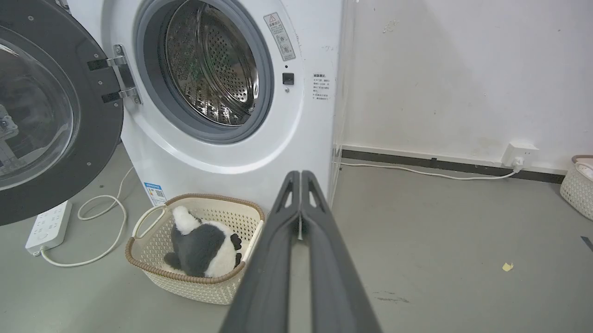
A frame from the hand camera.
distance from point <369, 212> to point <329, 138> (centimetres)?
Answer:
Somewhere around 44.4 centimetres.
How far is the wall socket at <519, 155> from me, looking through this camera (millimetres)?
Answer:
Maybe 832 millimetres.
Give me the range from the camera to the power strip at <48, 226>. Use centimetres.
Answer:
I'd say 72.9 centimetres.
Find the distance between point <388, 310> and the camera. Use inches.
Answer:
Roughly 20.7 inches.
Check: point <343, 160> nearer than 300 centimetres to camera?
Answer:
Yes
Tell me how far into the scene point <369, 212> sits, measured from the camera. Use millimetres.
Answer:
I'd estimate 793 millimetres.
